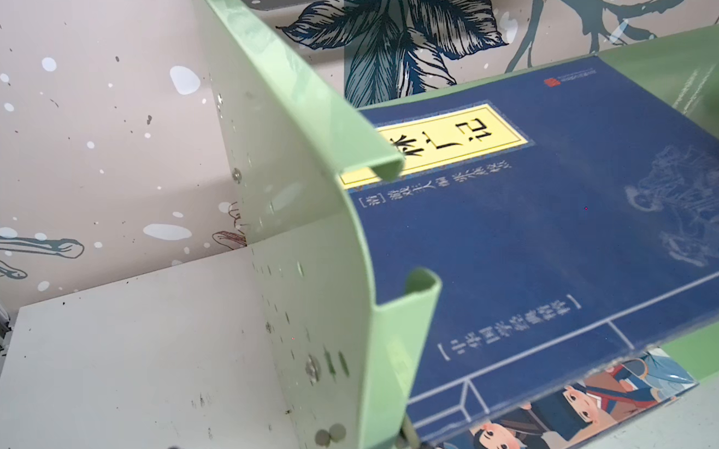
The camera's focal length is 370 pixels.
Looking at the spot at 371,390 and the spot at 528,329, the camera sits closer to the spot at 371,390.
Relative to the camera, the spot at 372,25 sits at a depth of 48.6 centimeters.
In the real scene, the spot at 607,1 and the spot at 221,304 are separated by 68.2 centimeters, point to point.
